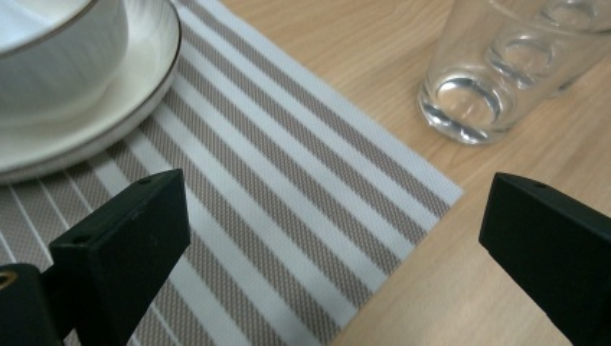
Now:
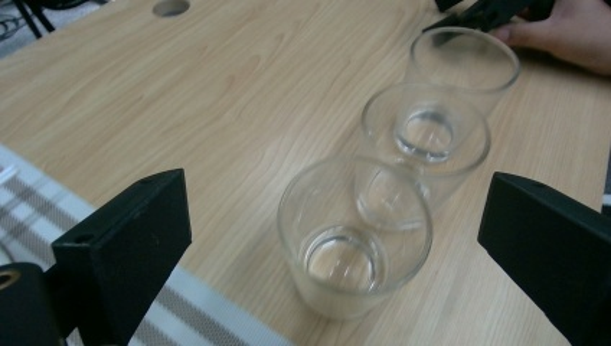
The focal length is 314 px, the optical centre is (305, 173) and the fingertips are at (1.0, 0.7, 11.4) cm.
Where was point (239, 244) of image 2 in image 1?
[365, 66]
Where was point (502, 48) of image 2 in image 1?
out of view
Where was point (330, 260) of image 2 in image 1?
[456, 96]
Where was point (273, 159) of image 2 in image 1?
[403, 14]
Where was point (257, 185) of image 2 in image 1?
[386, 29]
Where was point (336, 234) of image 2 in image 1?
[465, 75]
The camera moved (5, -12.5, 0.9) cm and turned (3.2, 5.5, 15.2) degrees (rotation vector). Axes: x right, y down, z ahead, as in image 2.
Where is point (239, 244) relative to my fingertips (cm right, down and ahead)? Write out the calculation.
Match in image 1: (365, 66)
Lens distortion: small
With the camera's turn undone = (365, 66) rotated by (-3.2, -5.5, -15.2) degrees = (307, 78)
Disparity in y = 78 - 244 = -166 px
Pixels from centre = 78 - 173 = -95 px
Depth = (focal length * move down - pixels from centre * move ahead) / disparity = (314 * (-12.5) - (-95) * 0.9) / (-166) = (-3925 - (-85.5)) / (-166) = -3839.5 / (-166) = 23.1 cm
Right of the camera = (x - centre x) * depth / focal length = (239 - 305) * 23.1 / 314 = -4.9 cm
Down from the camera = (y - centre y) * depth / focal length = (244 - 173) * 23.1 / 314 = 5.2 cm
Offset = (right, down, depth) - fingertips = (-4.9, 5.2, 23.1) - (1.0, 0.7, 11.4) = (-5.9, 4.5, 11.7) cm
If I closed now, would that point be between the fingertips? no
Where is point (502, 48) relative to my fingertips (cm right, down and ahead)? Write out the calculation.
Match in image 1: out of view, so can't triangulate
Depth: about 22.8 cm
Right of the camera: about 14.4 cm
Down from the camera: about -9.2 cm
Offset = (right, down, depth) - fingertips = (14.4, -9.2, 22.8) - (1.0, 0.7, 11.4) = (13.4, -9.9, 11.4) cm
If I closed now, would that point be between the fingertips? no
